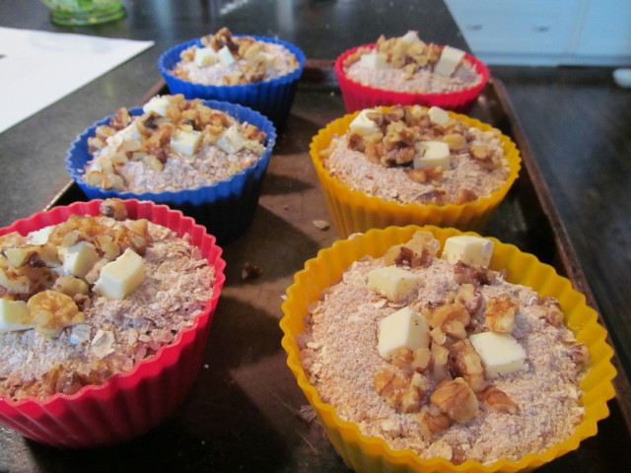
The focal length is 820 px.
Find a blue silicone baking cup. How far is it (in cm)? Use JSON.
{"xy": [199, 201], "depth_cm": 27.7}
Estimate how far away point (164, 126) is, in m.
0.286
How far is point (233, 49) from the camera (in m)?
0.360
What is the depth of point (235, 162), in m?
0.288
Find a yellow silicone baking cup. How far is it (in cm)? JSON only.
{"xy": [394, 212], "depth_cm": 26.8}
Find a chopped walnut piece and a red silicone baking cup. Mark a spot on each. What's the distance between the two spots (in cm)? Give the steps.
Chopped walnut piece: pixel (53, 311), depth ~ 21.0 cm
Red silicone baking cup: pixel (394, 98), depth ~ 33.7 cm
Offset in the image plane ~ 12.5 cm
Depth offset = 33.7 - 21.0 = 12.7 cm
Total distance = sqrt(offset in the image plane**2 + depth offset**2) = sqrt(12.5**2 + 12.7**2) = 17.8 cm
